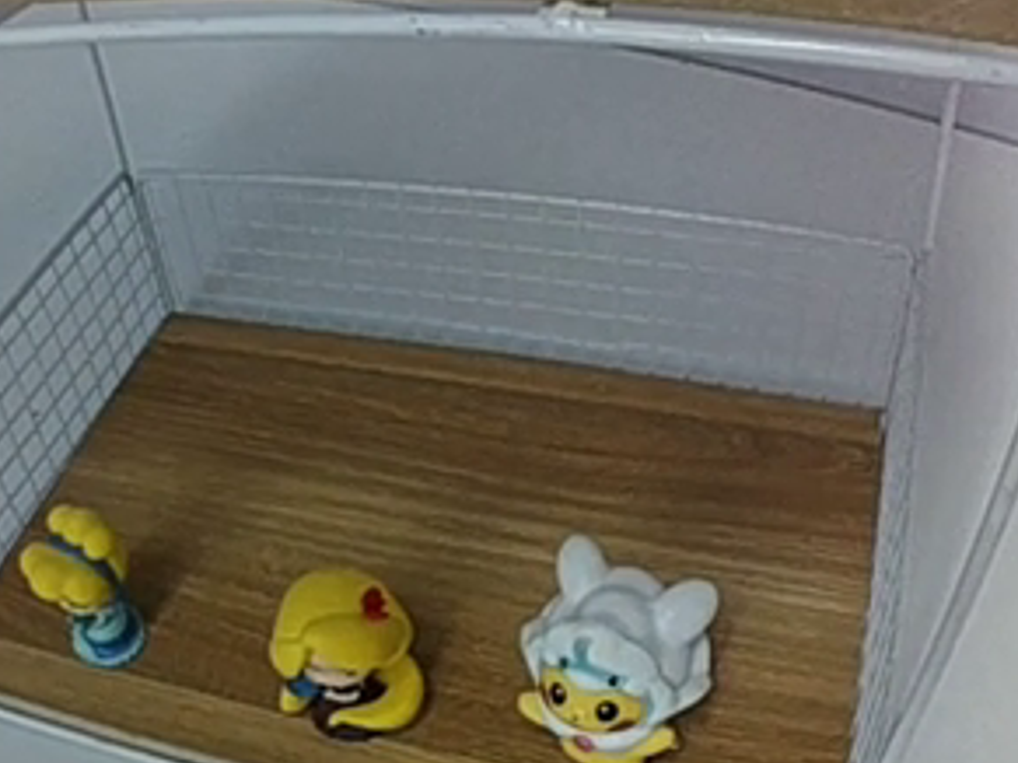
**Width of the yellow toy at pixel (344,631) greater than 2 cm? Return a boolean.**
true

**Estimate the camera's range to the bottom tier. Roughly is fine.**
43 cm

